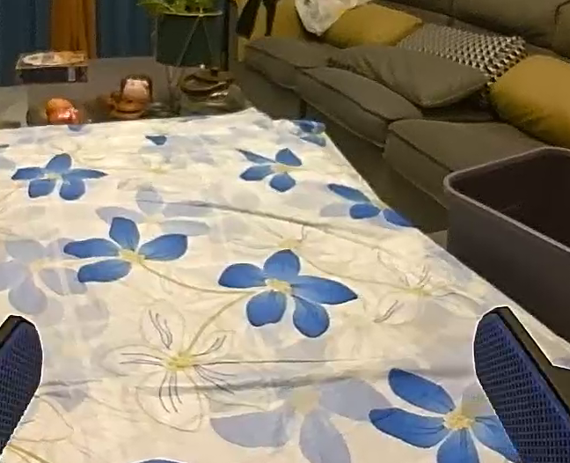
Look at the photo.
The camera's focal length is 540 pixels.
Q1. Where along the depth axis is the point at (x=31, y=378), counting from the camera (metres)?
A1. Roughly 0.105 metres.

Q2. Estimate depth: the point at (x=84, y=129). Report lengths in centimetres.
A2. Roughly 64.3 centimetres.

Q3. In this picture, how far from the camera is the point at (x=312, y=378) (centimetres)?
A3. Roughly 33.0 centimetres.

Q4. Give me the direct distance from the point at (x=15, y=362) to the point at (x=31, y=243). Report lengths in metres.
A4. Roughly 0.354 metres.

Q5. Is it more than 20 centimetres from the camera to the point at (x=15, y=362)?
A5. No.

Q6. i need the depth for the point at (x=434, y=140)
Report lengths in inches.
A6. Roughly 63.4 inches.

